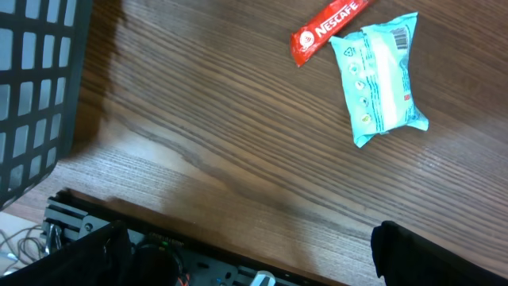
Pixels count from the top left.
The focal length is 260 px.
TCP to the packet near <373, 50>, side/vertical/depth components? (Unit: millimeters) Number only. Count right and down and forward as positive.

[+114, -44, +189]

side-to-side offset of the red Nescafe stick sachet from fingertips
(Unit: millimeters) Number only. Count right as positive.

+58

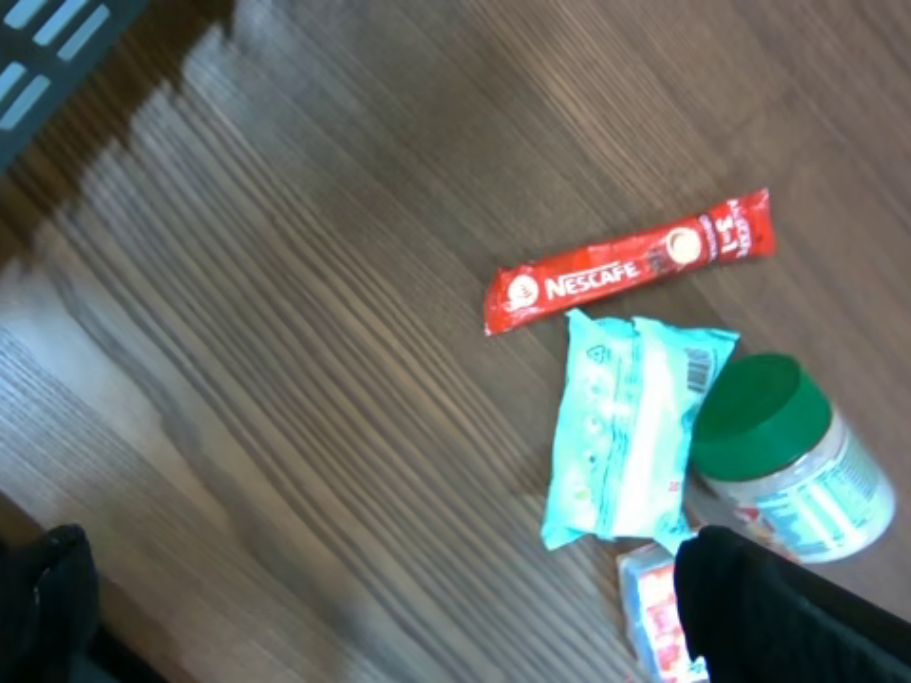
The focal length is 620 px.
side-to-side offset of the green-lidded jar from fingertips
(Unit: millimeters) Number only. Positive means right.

+171

